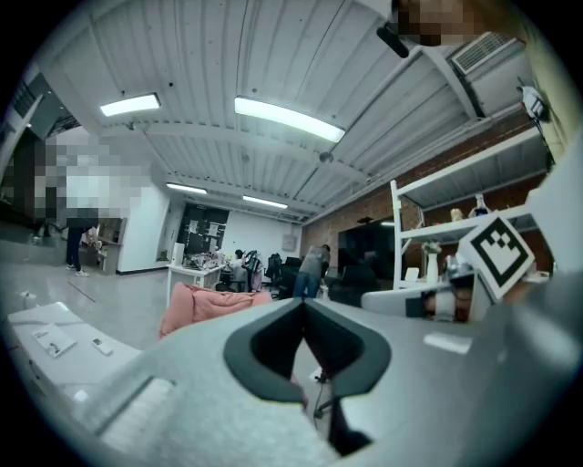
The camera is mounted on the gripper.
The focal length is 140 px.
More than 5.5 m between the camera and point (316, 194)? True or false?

false

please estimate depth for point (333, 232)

3.29 m

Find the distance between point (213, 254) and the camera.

2.58 m

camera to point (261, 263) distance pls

2.36 m

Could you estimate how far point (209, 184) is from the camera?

3.32 m

